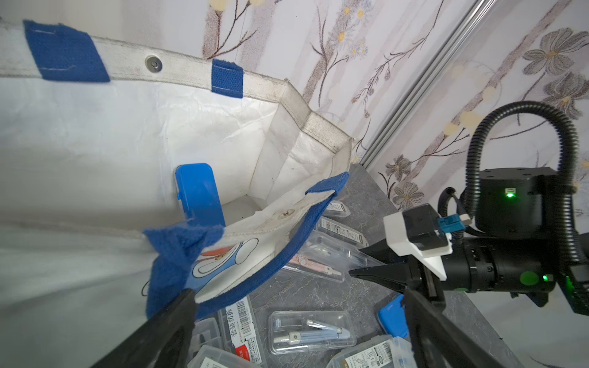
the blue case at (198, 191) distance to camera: 28.1 centimetres
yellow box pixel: not in this picture
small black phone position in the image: no small black phone in this image
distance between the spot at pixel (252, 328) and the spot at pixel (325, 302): 13.4 centimetres
